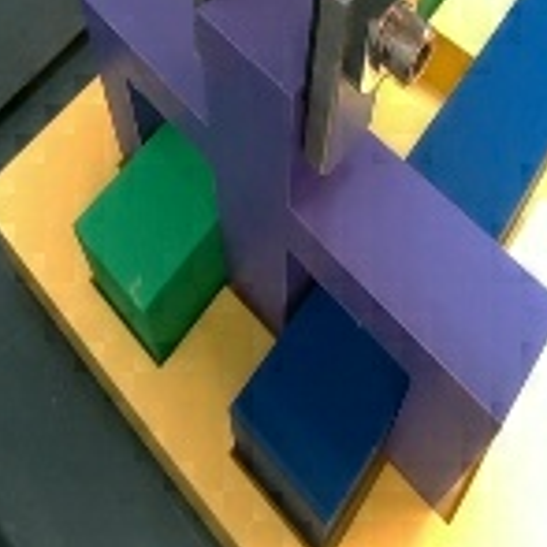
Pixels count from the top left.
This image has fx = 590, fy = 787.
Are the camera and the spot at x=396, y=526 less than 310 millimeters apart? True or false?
true
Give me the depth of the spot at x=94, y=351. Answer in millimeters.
about 209 millimeters
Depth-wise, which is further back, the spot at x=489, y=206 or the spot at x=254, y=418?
the spot at x=489, y=206
